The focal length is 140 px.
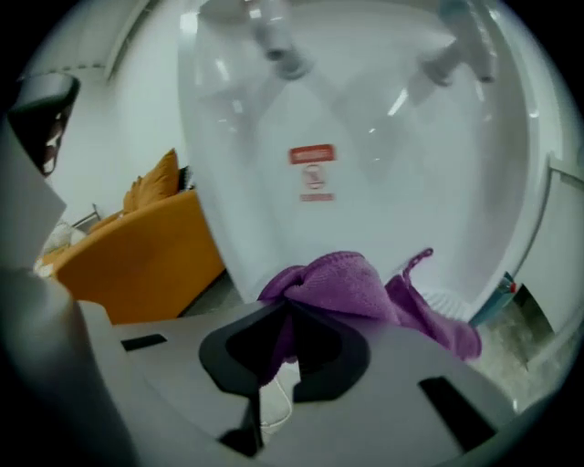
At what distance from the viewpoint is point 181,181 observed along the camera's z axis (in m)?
0.50

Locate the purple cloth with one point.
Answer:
(347, 288)

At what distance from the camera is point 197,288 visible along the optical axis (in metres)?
0.48

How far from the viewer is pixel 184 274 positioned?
0.43m

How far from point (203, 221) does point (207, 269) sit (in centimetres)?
20.8

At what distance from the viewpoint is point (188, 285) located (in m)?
0.44

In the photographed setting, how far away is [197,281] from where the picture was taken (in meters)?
0.48

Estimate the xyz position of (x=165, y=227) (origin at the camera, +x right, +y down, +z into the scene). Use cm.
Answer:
(-41.6, -1.4, 35.2)

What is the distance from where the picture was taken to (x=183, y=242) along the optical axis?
1.377 feet

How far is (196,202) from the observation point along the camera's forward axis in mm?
457

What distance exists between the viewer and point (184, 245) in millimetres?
424

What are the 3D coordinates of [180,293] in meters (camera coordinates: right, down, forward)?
(-0.431, 0.233, 0.410)

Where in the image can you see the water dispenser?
(365, 137)
